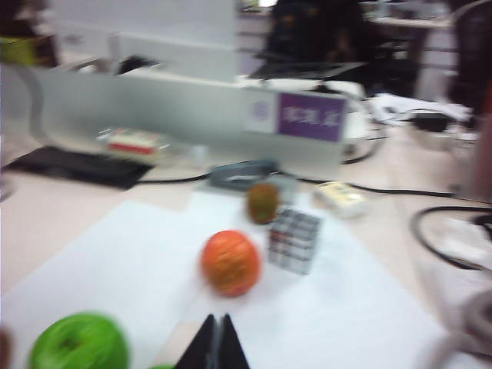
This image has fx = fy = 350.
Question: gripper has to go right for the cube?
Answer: Yep.

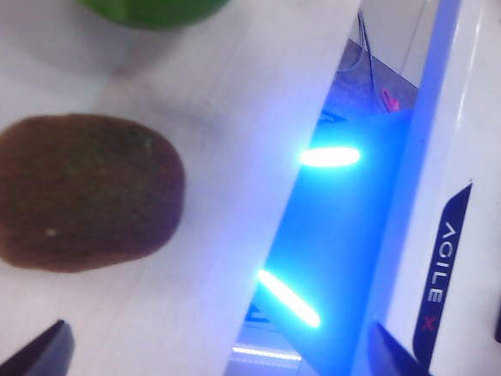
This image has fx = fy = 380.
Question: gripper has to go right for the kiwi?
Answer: Nope.

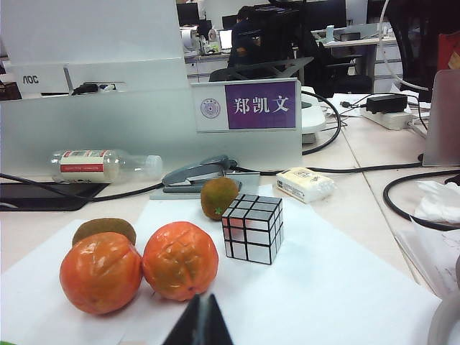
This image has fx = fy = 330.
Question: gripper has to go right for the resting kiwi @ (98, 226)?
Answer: Nope.

